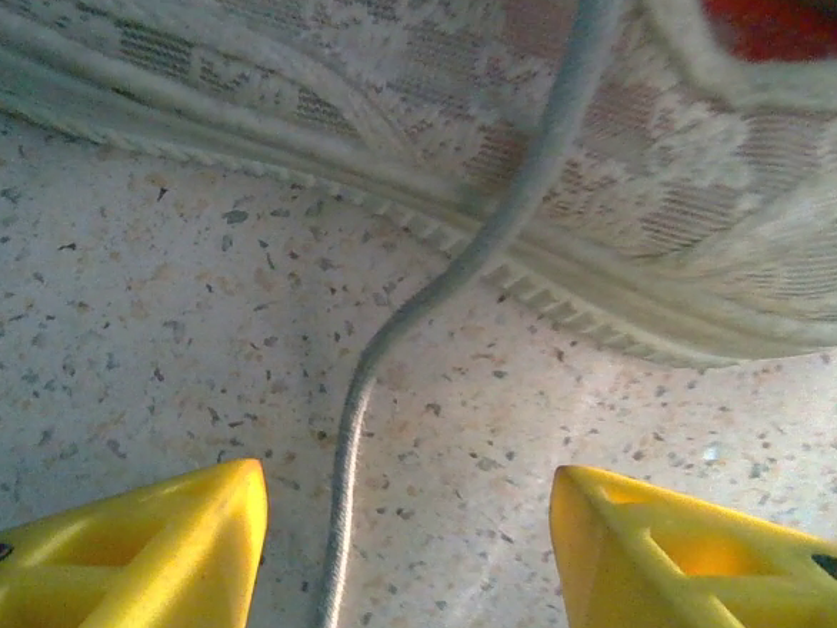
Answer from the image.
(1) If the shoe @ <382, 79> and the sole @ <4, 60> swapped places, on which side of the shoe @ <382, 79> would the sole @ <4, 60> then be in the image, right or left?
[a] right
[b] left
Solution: [a]
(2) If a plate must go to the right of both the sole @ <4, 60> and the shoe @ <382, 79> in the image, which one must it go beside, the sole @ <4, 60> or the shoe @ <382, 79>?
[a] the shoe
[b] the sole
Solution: [a]
